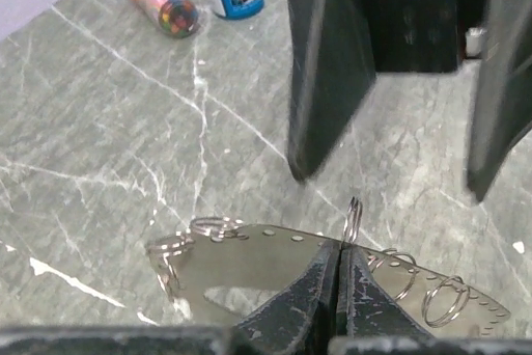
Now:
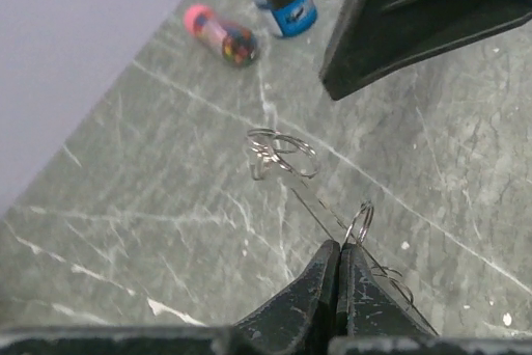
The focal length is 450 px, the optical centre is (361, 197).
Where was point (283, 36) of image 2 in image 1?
[226, 17]
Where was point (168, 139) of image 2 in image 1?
[82, 95]
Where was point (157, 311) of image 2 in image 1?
[39, 272]
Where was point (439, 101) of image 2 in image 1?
[370, 107]
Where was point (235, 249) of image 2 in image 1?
[142, 217]
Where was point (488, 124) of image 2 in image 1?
[413, 135]
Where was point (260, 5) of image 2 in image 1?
out of view
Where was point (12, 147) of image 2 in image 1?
out of view
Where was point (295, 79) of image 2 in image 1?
[231, 60]
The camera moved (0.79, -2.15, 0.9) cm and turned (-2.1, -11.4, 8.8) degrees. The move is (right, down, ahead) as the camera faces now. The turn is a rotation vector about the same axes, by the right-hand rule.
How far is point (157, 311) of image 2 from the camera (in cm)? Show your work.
In image 1: (39, 272)
Lens distortion: small
With the camera's turn undone = (39, 272) rotated by (2.1, 11.4, -8.8) degrees = (172, 285)
Parallax in y = 285 - 311 = -26 px
Pixels from centre = 285 - 197 = 88 px
Depth = (focal length * move down - pixels from centre * move ahead) / parallax = (450 * (-2.15) - 88 * 0.9) / (-26) = (-967.5 - 79.2) / (-26) = -1046.7 / (-26) = 40.3 cm
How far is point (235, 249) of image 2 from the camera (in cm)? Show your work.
In image 1: (142, 217)
Lens distortion: small
With the camera's turn undone = (142, 217) rotated by (2.1, 11.4, -8.8) degrees = (248, 224)
Parallax in y = 224 - 249 = -25 px
Pixels from centre = 224 - 197 = 27 px
Depth = (focal length * move down - pixels from centre * move ahead) / parallax = (450 * (-2.15) - 27 * 0.9) / (-25) = (-967.5 - 24.3) / (-25) = -991.8 / (-25) = 39.7 cm
